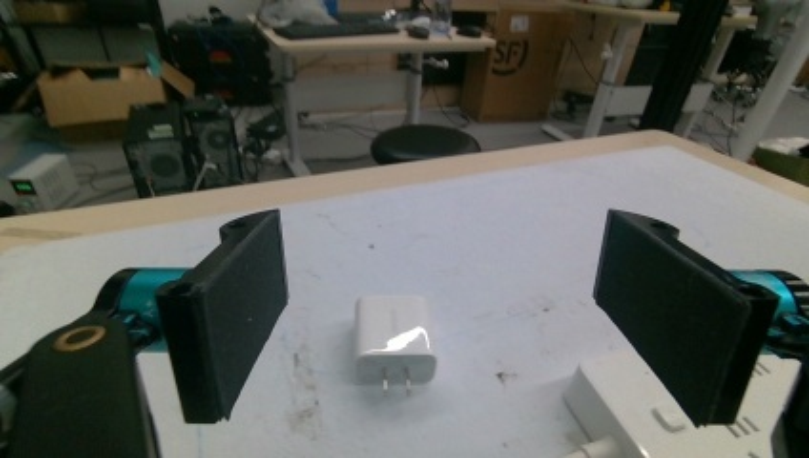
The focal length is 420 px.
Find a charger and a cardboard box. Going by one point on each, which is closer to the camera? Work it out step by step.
Charger: pixel (394, 357), depth ≈ 23.1 cm
Cardboard box: pixel (510, 84), depth ≈ 255.0 cm
Compare the depths: 23.1 < 255.0
Closer: charger
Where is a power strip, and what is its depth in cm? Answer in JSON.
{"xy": [622, 405], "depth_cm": 21.0}
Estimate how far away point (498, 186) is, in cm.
47.0
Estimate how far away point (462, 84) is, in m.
2.713
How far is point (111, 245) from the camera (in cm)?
33.6
